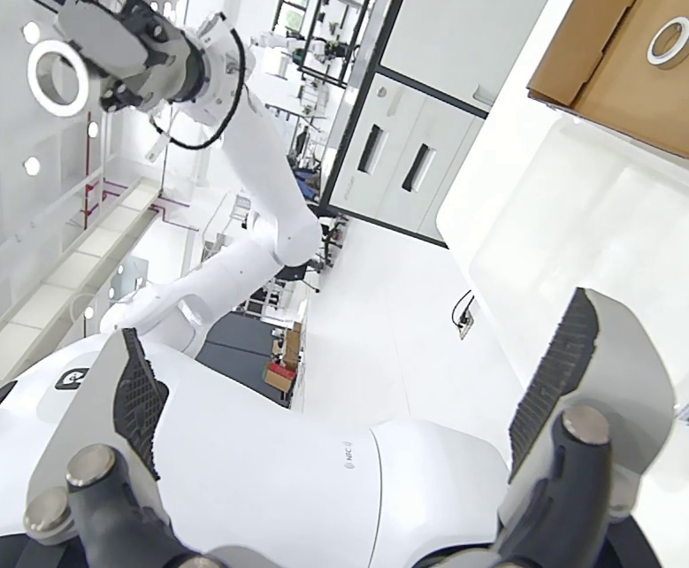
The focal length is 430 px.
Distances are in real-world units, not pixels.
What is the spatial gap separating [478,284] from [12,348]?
6873 mm

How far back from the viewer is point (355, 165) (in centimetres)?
116.5

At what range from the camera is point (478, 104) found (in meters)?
1.079

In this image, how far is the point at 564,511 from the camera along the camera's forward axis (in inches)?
2.45

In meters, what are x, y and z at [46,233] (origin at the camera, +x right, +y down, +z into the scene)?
(-4.280, -0.716, 6.133)

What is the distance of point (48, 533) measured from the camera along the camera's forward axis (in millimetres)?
70

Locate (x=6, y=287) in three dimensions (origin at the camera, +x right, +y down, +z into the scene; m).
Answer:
(-4.661, 0.058, 5.854)

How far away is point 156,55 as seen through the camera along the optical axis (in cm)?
35.0

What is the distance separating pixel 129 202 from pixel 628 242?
7.801 m

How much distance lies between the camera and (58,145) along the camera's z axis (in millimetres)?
6173

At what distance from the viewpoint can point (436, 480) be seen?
1.567ft

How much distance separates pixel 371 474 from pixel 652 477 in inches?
10.98

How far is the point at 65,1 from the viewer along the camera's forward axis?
360 millimetres

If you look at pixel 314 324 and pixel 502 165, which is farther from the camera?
pixel 314 324

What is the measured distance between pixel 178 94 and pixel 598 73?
1.653 feet

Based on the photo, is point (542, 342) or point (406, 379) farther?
point (406, 379)

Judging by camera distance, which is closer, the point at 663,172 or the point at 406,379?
the point at 663,172

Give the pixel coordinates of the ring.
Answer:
(672, 42)
